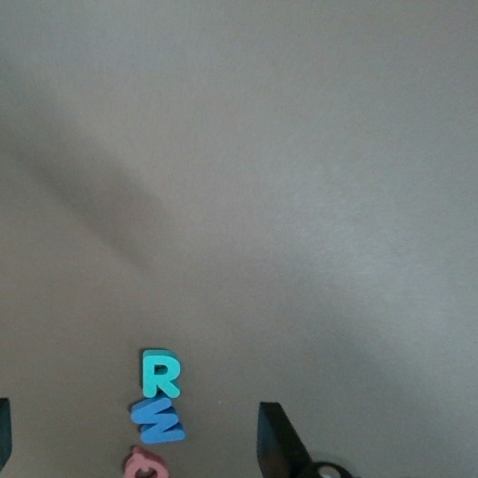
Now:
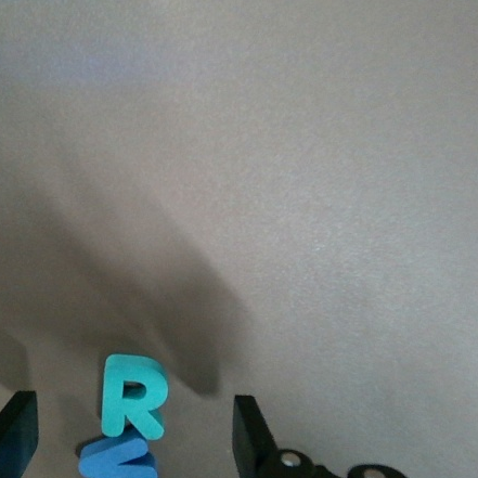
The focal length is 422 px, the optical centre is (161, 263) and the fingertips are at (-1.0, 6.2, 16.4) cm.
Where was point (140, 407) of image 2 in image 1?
[165, 379]
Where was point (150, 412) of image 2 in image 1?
[171, 381]
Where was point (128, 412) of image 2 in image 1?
[158, 382]
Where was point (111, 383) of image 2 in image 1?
[147, 366]
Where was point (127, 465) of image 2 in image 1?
[159, 414]
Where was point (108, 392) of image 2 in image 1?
[146, 372]
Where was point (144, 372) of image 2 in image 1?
[166, 359]
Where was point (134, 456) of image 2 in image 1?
[163, 408]
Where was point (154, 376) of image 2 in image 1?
[172, 361]
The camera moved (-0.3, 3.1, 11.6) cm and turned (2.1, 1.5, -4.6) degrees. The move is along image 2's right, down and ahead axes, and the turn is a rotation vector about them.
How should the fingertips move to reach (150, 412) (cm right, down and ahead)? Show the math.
In image 1: (171, 381)
Lens distortion: small, but the point shifts too little to triangulate reliably
Estimated depth ~ 16.4 cm
Right of the camera = (x - centre x) * depth / focal length = (150 - 161) * 16.4 / 422 = -0.4 cm
Down from the camera = (y - centre y) * depth / focal length = (412 - 263) * 16.4 / 422 = 5.8 cm
Offset = (right, down, depth) - fingertips = (-0.4, 5.8, 16.4) - (-1.0, 6.2, 16.4) = (0.6, -0.4, 0.0) cm
Would closing now pinch that exact spot? yes
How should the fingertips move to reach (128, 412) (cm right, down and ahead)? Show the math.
In image 1: (158, 382)
Lens distortion: small, but the point shifts too little to triangulate reliably
Estimated depth ~ 16.2 cm
Right of the camera = (x - centre x) * depth / focal length = (128 - 161) * 16.2 / 422 = -1.3 cm
Down from the camera = (y - centre y) * depth / focal length = (412 - 263) * 16.2 / 422 = 5.7 cm
Offset = (right, down, depth) - fingertips = (-1.3, 5.7, 16.2) - (-1.0, 6.2, 16.4) = (-0.3, -0.5, -0.2) cm
Would closing now pinch that exact spot? yes
